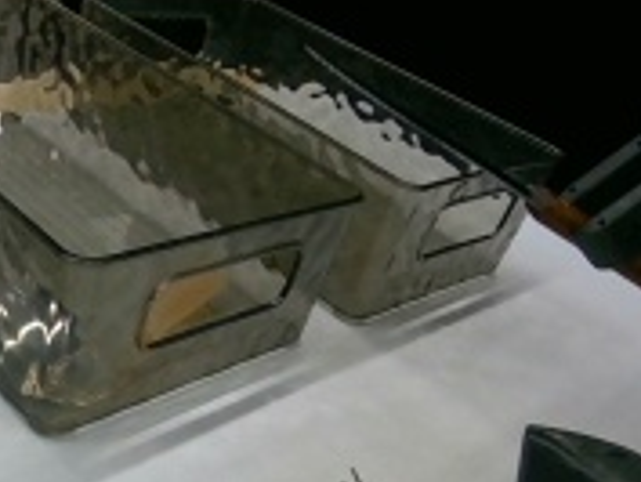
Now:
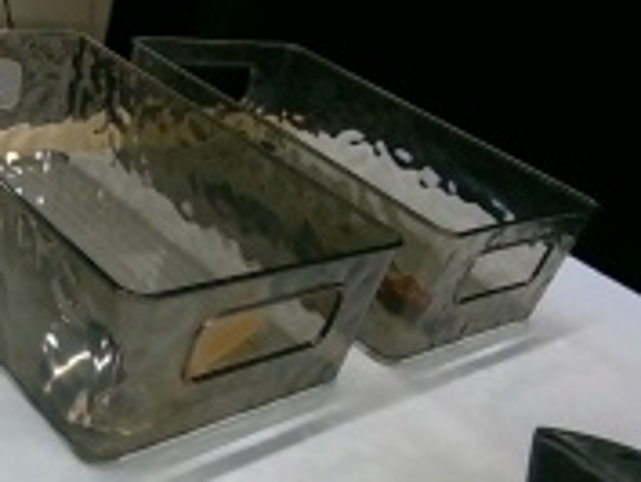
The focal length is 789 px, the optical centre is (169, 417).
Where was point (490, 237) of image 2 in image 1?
[453, 189]
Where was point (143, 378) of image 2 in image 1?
[96, 346]
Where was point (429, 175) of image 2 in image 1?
[391, 128]
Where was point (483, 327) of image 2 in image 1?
[448, 283]
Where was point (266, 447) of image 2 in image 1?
[228, 413]
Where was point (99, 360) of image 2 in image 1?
[49, 329]
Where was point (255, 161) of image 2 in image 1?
[211, 116]
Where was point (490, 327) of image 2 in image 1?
[455, 283]
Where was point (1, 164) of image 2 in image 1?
out of view
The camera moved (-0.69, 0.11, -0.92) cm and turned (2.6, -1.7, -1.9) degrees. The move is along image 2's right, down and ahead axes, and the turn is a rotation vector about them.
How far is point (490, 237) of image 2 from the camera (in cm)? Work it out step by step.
In image 1: (453, 189)
Lens distortion: small
Corrected for the turn = (453, 189) rotated by (-2.6, 1.7, 1.9) degrees = (483, 235)
Shift in x = 483 − 490 = -7 px, too small to triangulate
Depth by eye ≈ 37.7 cm
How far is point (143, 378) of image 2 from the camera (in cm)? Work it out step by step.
In image 1: (96, 346)
Lens distortion: small
Corrected for the turn = (96, 346) rotated by (-2.6, 1.7, 1.9) degrees = (122, 380)
Shift in x = 122 − 143 = -21 px
Pixels from centre = 122 − 169 = -47 px
Depth = (focal length × move right − pixels from centre × move ahead) ÷ shift = (789 × (-0.69) − (-47) × (-0.92)) ÷ (-21) = (-544.41 − 43.24) ÷ (-21) = -587.65 ÷ (-21) = 28.0 cm
